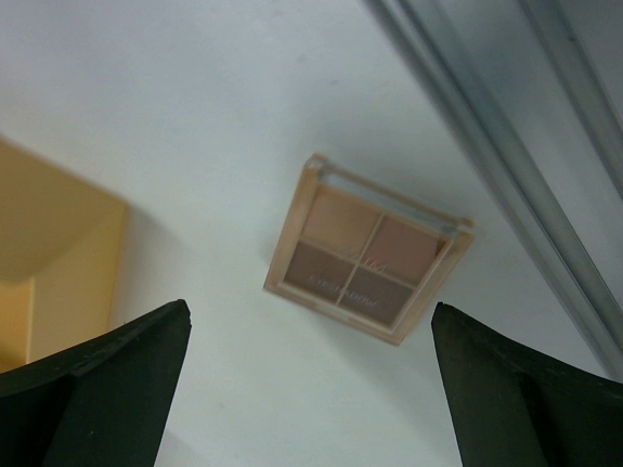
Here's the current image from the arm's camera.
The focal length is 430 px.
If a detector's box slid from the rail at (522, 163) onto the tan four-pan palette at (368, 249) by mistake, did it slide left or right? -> left
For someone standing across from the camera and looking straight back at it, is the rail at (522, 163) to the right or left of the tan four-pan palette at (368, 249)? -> left
